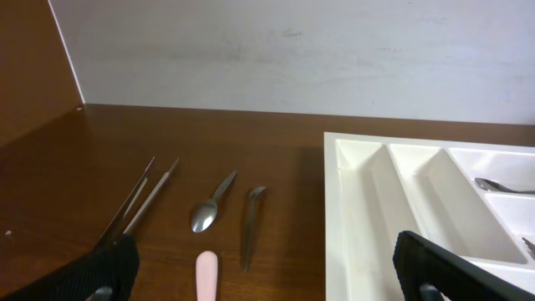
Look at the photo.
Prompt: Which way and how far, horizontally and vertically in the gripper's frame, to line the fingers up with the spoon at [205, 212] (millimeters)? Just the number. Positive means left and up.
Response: [+78, -145]

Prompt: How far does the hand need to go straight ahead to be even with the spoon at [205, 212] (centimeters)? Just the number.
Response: 19.8

